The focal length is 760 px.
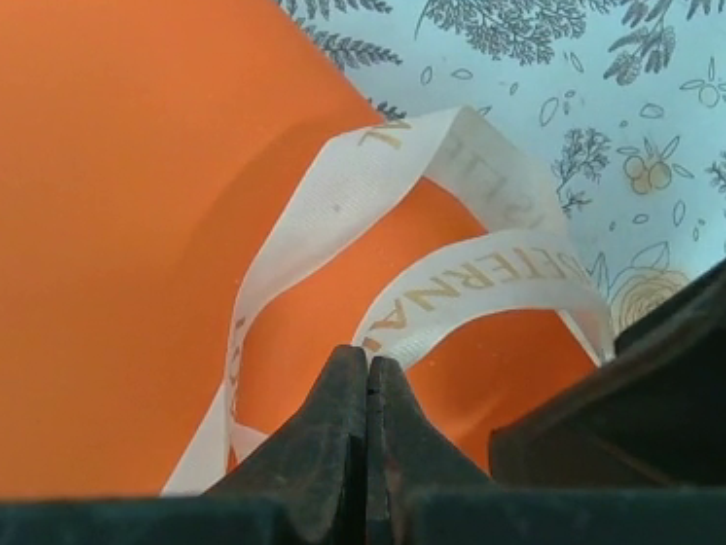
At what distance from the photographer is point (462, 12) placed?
256 millimetres

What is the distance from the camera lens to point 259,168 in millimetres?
201

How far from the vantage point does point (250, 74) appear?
201mm

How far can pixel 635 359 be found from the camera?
13.2cm

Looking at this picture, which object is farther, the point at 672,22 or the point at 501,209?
the point at 672,22

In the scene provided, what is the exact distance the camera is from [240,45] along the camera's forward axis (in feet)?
0.66

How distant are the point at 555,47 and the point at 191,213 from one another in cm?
14.2

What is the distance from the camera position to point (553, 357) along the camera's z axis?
0.20 metres

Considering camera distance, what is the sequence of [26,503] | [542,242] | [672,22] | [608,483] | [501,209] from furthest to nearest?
[672,22] > [501,209] > [542,242] > [608,483] > [26,503]

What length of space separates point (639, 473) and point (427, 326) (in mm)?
51

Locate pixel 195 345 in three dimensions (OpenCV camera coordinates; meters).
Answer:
(-0.043, 0.019, 0.197)

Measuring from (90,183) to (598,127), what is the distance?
0.17 metres

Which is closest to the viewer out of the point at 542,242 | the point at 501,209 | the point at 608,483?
the point at 608,483

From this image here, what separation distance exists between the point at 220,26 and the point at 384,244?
7.2cm

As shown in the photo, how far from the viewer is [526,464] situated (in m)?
0.16

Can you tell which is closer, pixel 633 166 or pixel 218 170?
pixel 218 170

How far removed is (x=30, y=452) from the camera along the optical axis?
0.18 meters

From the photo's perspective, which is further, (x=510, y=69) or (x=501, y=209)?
(x=510, y=69)

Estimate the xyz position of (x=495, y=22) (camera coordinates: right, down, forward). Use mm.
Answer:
(45, -85, 258)

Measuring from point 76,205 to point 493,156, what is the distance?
0.11 metres

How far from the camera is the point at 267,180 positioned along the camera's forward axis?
0.660 feet

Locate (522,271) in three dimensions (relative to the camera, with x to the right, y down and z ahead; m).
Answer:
(0.036, 0.000, 0.174)

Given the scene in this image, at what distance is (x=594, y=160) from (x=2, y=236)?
0.604 feet
